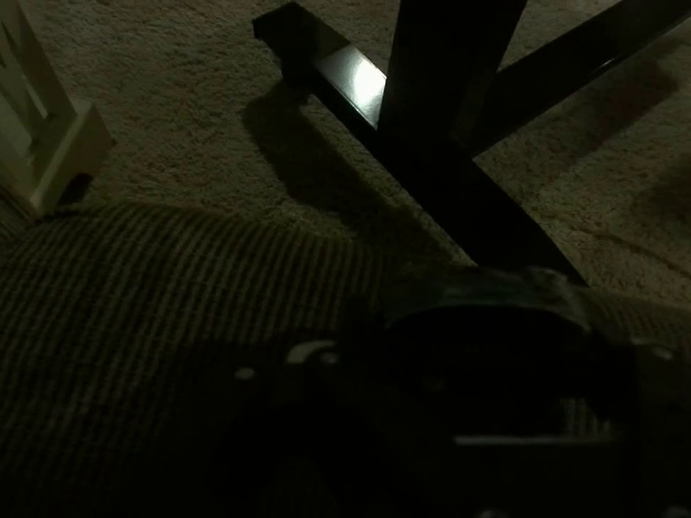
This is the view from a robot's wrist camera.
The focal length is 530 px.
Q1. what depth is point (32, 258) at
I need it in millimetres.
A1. Around 241 millimetres.

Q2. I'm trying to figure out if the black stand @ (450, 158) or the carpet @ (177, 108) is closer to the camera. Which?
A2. The black stand.

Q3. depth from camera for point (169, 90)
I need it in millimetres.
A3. Around 849 millimetres.

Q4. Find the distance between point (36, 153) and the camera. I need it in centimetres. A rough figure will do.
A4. Around 65 centimetres.

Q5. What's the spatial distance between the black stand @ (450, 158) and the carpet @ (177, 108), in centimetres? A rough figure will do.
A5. Around 44 centimetres.

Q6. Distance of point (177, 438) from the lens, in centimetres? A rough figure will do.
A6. Around 10 centimetres.

